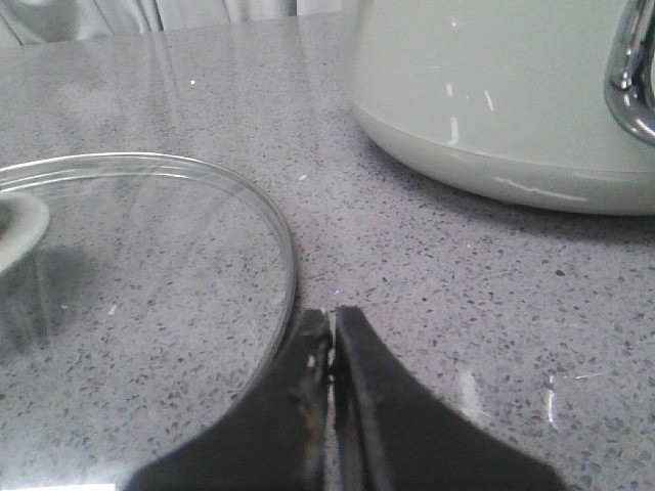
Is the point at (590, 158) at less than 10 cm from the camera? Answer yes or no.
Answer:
no
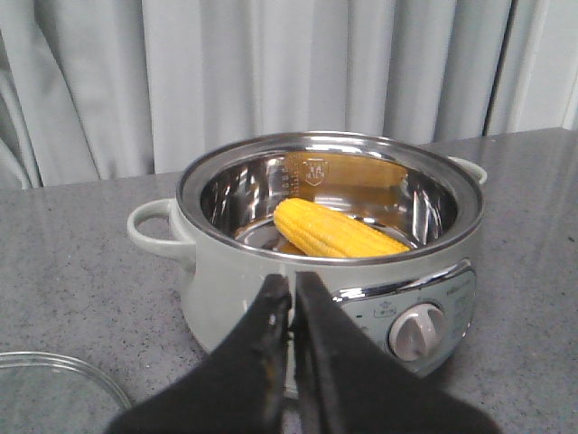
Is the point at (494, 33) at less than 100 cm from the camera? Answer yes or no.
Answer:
yes
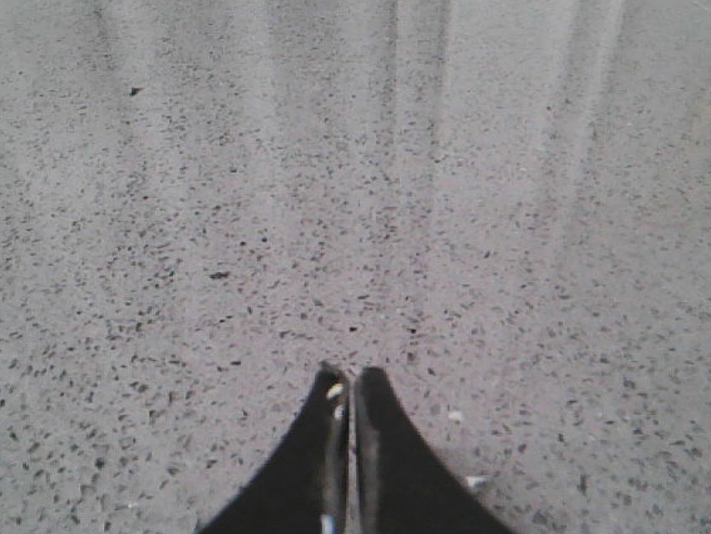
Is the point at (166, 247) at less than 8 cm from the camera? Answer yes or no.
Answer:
no
